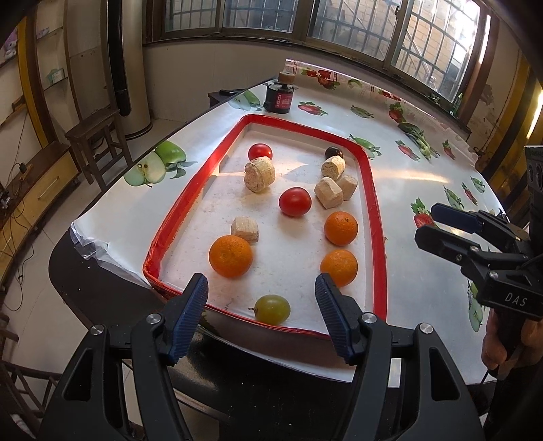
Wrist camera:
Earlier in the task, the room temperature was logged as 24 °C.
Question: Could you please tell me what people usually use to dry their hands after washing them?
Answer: A towel

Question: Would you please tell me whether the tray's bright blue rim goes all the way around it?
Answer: The tray's rim does appear to go all the way around, but it is red rather than blue.

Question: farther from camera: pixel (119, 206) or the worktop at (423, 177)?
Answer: the worktop at (423, 177)

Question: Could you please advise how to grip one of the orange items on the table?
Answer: Gently, around its sides

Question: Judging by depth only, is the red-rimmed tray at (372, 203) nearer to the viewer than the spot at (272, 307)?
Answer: nope

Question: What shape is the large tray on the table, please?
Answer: Rectangular with rounded corners

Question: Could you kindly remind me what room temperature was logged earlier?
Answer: The room temperature was logged as 24 °C.

